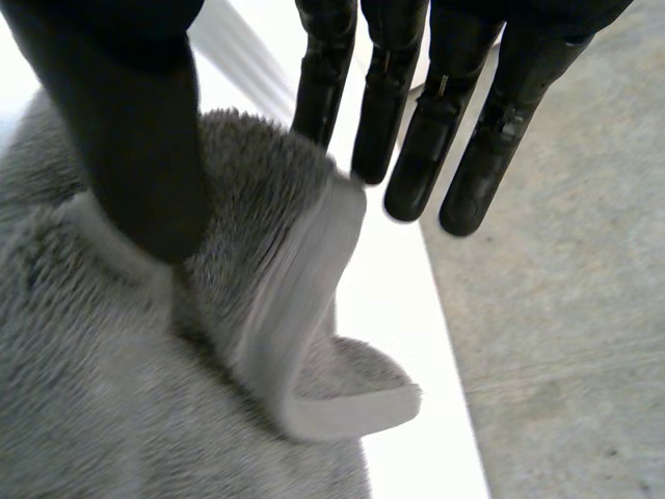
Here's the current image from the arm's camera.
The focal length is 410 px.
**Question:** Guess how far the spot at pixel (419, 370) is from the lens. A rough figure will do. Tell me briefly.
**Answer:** Looks like 46 cm.

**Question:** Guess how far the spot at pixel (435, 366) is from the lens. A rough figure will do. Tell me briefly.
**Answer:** Looks like 51 cm.

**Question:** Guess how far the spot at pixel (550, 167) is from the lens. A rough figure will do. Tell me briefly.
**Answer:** Looks like 63 cm.

